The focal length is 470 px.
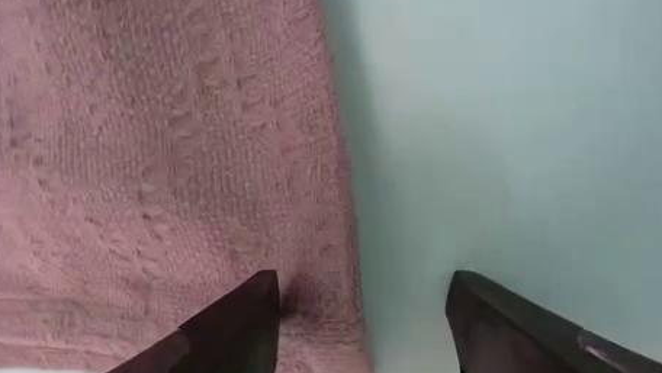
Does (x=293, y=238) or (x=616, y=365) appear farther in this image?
(x=293, y=238)

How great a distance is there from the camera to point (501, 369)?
8.0 cm

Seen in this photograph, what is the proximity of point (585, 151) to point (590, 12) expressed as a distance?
0.026 metres

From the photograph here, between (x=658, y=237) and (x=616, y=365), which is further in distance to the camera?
(x=658, y=237)

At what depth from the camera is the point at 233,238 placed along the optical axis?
110 mm

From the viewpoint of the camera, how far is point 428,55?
0.327ft

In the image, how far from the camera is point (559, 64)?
3.61 inches

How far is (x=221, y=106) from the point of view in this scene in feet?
0.347

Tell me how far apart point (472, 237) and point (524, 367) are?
0.110 ft

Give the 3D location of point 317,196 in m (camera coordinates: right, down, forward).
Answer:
(-0.003, 0.002, 0.105)

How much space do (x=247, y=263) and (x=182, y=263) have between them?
16 millimetres

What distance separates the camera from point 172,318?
117 millimetres

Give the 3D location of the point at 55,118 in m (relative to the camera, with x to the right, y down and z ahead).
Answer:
(-0.065, -0.016, 0.110)

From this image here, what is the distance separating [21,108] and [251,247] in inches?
2.55

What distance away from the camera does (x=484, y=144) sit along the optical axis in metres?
0.098

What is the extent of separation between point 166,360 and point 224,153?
5.4cm

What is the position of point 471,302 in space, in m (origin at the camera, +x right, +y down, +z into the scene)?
(0.027, 0.023, 0.092)

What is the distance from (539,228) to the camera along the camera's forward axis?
0.317 ft

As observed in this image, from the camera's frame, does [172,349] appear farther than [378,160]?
No

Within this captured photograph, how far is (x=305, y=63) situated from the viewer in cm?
10.1

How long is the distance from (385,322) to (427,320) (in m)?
0.010
